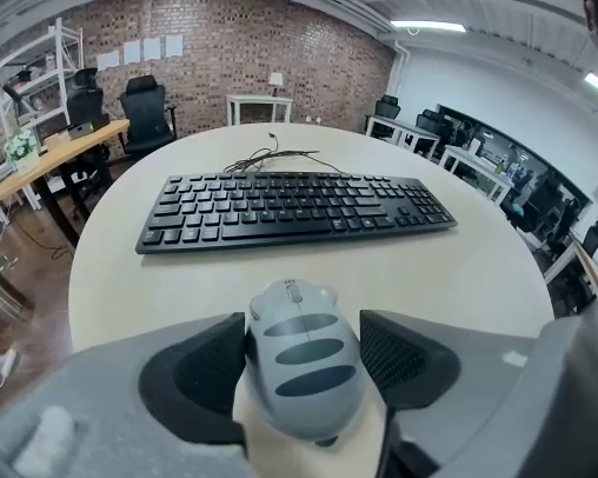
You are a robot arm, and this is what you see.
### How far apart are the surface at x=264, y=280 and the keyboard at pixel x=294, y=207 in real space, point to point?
approx. 89 millimeters

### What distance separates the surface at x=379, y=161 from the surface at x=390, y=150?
approx. 223 millimeters

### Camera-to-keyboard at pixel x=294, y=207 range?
approx. 195 millimeters

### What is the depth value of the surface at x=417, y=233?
approx. 220 millimeters

